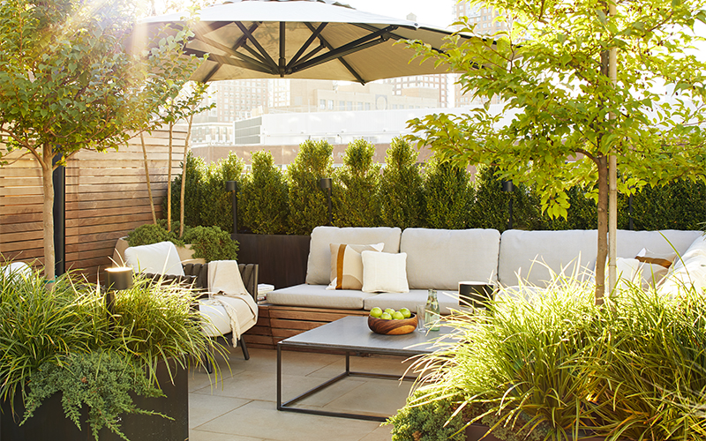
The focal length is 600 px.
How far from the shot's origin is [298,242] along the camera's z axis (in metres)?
6.21

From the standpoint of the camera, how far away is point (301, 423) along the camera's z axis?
3.29m

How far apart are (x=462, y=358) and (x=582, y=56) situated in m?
1.12

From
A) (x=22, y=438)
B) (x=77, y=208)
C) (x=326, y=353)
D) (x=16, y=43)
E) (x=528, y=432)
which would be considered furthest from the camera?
(x=77, y=208)

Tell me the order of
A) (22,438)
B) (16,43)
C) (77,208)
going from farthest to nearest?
(77,208)
(16,43)
(22,438)

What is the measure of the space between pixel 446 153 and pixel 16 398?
1.81 meters

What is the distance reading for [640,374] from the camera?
172 cm

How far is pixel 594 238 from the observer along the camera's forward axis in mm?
4723

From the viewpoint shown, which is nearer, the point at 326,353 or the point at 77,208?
the point at 326,353

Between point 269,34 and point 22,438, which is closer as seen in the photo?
point 22,438

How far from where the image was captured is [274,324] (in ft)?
16.1

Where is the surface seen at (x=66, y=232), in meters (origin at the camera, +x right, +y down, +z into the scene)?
(-2.94, 0.12, 6.17)

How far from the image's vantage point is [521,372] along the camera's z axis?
1851 mm

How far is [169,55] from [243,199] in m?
3.47

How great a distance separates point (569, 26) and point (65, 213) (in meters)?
5.47

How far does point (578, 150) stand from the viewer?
2.18 meters

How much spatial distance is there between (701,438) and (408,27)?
3692mm

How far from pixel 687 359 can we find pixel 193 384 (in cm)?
319

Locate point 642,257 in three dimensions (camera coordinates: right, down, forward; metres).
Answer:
(2.08, 0.27, 4.32)

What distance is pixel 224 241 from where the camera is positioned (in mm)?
6316

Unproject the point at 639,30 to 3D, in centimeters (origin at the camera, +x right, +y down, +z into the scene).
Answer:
(91, -60, 190)

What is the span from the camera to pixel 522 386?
1848 mm
